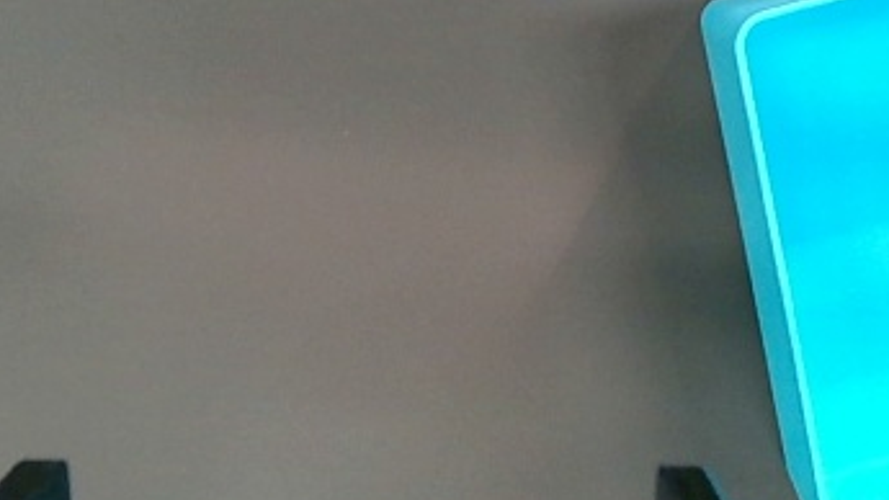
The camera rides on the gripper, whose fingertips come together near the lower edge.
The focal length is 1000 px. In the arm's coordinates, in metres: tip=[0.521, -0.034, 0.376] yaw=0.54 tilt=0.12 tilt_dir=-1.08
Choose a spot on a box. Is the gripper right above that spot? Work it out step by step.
Box: pixel (758, 197)
Where the gripper would land: (415, 71)
Error right in the image ≈ 0.162 m
Error up in the image ≈ -0.047 m
Image right, in the arm's axes = (cos(yaw), sin(yaw)) = (cos(0.54), sin(0.54)) = (0.858, 0.514)
Image up, in the arm's axes = (-sin(yaw), cos(yaw)) = (-0.514, 0.858)
Move = error right × image right + error up × image up = 0.162 × (0.858, 0.514) + (-0.047) × (-0.514, 0.858) = (0.163, 0.043) m
Target = tip + move = (0.521, -0.034) + (0.163, 0.043) = (0.684, 0.009) m
Distance to move = √(0.163² + 0.043²) = 0.169 m
Lined up (within 0.02 m)? 0.169 ≥ 0.02, so no
